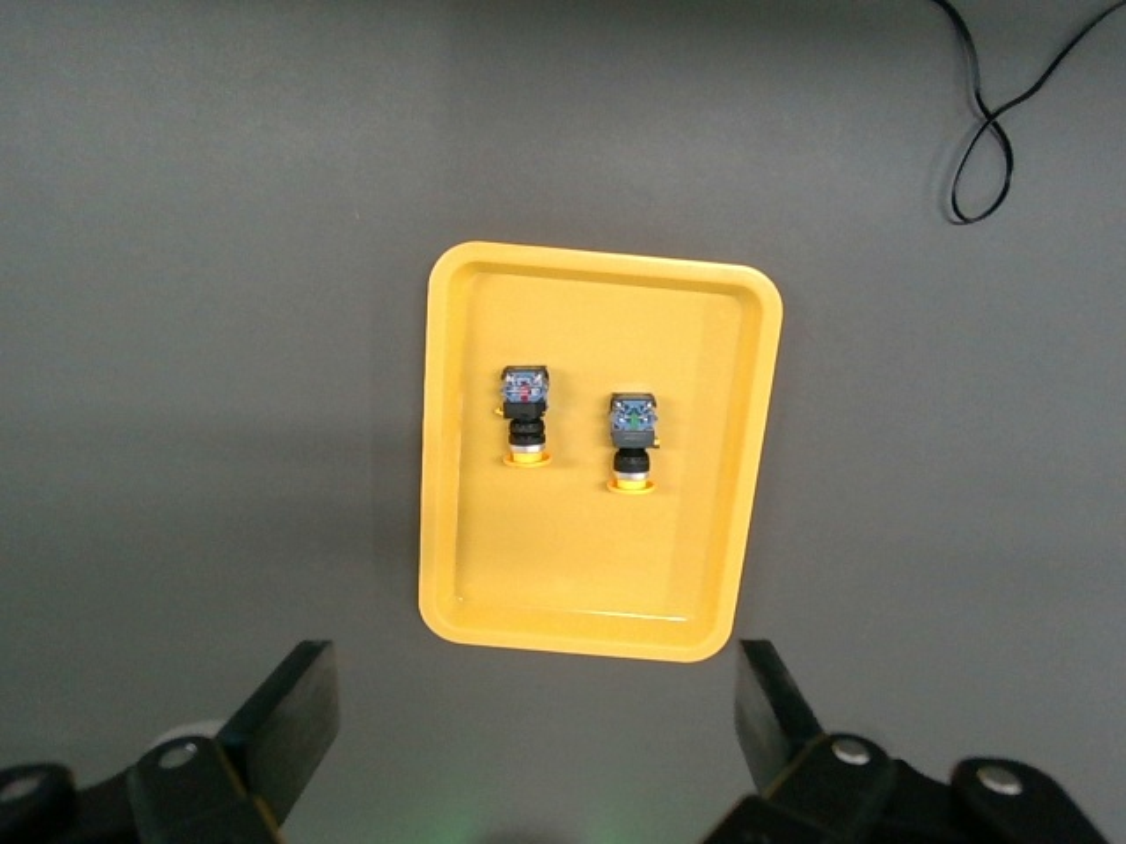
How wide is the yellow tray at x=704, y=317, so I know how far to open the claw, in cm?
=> 26.2 centimetres, roughly.
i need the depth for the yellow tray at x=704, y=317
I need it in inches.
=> Roughly 20.8 inches from the viewpoint.
